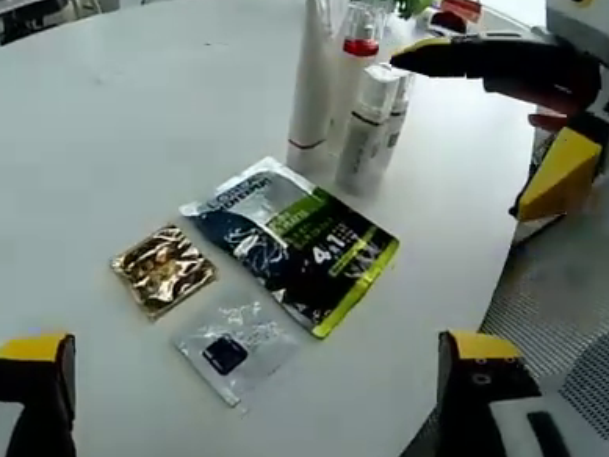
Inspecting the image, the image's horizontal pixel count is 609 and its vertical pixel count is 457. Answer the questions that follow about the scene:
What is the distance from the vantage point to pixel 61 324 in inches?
7.19

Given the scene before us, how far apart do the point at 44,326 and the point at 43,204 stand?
13.6cm

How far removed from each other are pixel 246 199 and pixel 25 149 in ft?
0.96

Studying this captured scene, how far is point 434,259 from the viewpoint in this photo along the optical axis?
0.946ft

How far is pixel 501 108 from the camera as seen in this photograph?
60.6 cm

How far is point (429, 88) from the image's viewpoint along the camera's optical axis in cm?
57.9

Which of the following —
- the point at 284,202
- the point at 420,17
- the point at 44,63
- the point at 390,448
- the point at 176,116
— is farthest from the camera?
the point at 420,17

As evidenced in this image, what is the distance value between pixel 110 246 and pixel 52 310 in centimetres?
7.4

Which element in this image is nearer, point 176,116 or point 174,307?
point 174,307

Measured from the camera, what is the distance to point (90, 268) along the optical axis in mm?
219

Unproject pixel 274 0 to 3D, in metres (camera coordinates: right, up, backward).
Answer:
(-0.079, 0.826, -0.999)

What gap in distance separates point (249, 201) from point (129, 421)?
20.7cm

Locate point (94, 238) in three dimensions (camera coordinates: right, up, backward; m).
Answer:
(-0.174, -0.013, -0.237)

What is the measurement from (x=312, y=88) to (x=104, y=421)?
297mm

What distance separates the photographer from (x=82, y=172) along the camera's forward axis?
0.28 meters

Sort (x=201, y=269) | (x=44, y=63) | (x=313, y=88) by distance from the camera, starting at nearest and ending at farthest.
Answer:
(x=201, y=269) < (x=313, y=88) < (x=44, y=63)

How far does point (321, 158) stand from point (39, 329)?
30.3 cm

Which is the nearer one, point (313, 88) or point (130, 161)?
point (313, 88)

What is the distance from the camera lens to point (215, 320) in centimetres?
21.7

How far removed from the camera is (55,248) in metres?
0.22

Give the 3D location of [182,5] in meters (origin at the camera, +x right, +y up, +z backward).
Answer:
(-0.376, 0.725, -0.843)

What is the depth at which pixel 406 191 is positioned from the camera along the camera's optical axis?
34.5cm

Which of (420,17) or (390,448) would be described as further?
(420,17)
